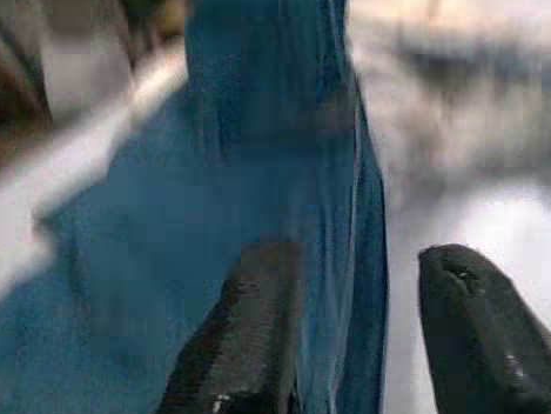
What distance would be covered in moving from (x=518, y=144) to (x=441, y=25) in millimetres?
160

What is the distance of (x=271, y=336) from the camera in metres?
0.065

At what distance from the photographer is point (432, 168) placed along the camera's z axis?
12.06 inches

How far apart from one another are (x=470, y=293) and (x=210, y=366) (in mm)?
40

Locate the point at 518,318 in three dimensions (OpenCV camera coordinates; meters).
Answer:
(0.035, 0.016, 0.065)

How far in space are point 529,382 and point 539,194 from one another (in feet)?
0.786

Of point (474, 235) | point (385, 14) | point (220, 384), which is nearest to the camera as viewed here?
point (220, 384)

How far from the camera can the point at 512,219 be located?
25.7 cm

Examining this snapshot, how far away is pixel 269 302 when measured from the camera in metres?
0.071

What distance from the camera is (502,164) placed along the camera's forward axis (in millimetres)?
287

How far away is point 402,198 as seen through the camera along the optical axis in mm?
295

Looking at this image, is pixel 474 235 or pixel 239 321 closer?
pixel 239 321

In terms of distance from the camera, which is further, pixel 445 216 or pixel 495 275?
pixel 445 216

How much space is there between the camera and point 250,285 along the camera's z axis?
0.245ft

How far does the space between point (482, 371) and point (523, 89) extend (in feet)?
0.978

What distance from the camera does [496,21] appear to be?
0.384m

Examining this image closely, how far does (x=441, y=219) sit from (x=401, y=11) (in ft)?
0.866

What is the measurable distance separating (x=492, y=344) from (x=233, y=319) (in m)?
0.036

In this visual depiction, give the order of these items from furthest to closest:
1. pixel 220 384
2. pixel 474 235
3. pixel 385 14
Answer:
1. pixel 385 14
2. pixel 474 235
3. pixel 220 384

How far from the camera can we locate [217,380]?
2.39 inches

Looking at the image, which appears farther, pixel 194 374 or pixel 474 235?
pixel 474 235

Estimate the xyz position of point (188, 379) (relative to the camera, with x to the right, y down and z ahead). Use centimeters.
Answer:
(-1.1, 2.2, 6.3)

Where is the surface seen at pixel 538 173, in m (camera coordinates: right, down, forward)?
(0.157, -0.020, 0.273)
